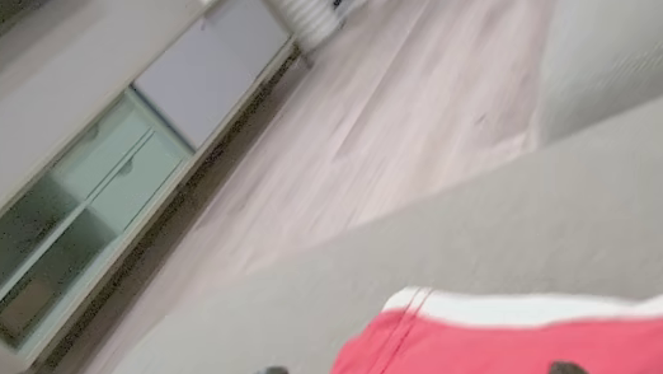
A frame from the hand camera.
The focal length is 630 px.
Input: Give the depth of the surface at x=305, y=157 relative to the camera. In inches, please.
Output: 84.7 in
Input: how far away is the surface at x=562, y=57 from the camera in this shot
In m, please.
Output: 0.532 m
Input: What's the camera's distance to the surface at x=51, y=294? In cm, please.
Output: 208.2 cm
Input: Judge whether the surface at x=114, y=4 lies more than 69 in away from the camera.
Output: yes
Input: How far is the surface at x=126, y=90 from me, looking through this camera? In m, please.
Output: 2.401 m
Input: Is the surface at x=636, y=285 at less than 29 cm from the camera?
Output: yes
